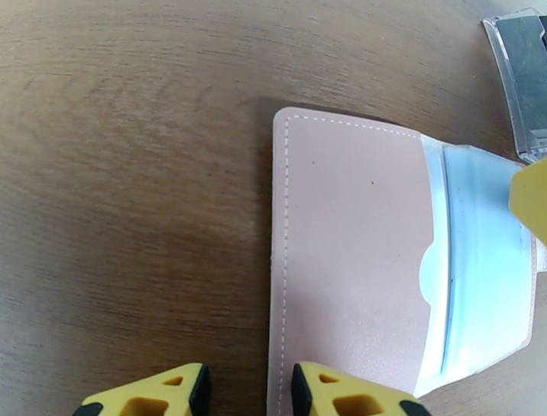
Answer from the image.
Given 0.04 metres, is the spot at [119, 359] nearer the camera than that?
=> No
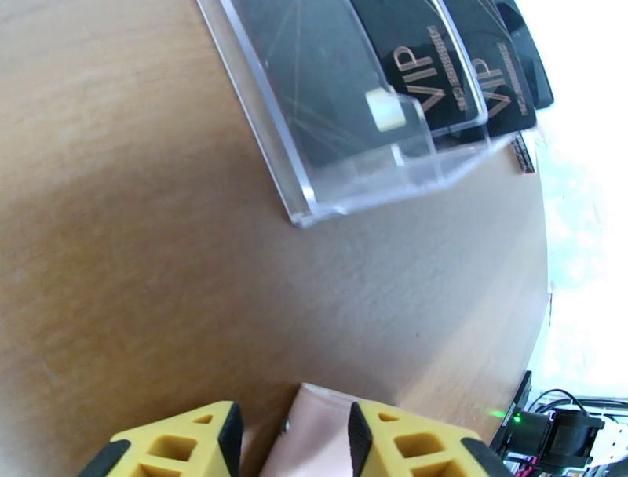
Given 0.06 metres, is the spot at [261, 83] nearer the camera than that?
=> No
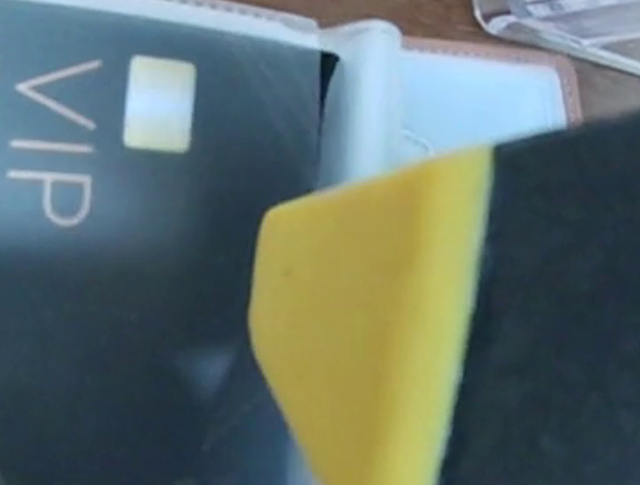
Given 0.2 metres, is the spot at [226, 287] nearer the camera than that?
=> Yes
